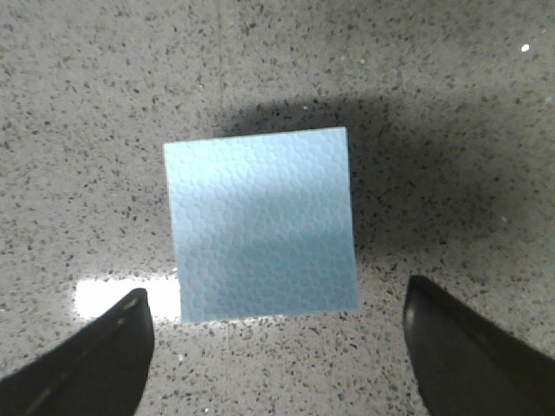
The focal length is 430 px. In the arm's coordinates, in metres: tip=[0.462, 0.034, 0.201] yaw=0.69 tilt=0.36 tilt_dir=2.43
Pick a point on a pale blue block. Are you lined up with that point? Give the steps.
Pale blue block: pixel (262, 225)
Going straight down, the gripper lands at: (290, 293)
Gap right in the picture ≈ -0.009 m
Gap up in the picture ≈ 0.023 m
Picture right, in the arm's axes = (cos(yaw), sin(yaw)) = (cos(0.69), sin(0.69)) = (0.771, 0.637)
Picture up, in the arm's axes = (-sin(yaw), cos(yaw)) = (-0.637, 0.771)
Move = gap right × picture right + gap up × picture up = -0.009 × (0.771, 0.637) + 0.023 × (-0.637, 0.771) = (-0.022, 0.012) m
Goal = tip + move = (0.462, 0.034) + (-0.022, 0.012) = (0.440, 0.046) m
Length of the move = √((-0.022)² + 0.012²) = 0.025 m
Lined up (within 0.02 m)? 0.025 ≥ 0.02, so no
